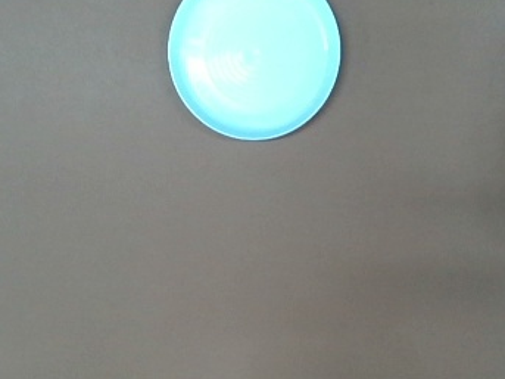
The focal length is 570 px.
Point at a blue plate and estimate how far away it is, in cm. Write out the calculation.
Location: (252, 49)
Edges: (168, 50), (339, 50)
Size in the image = 339 - 168 = 171 px
Actual size ~ 18.5 cm
Distance from the camera = focal length * actual size / size in the image = 570 * 18.5 / 171 = 61.7 cm
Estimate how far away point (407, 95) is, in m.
0.631
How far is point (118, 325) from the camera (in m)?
0.696
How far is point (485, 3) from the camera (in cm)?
60.9
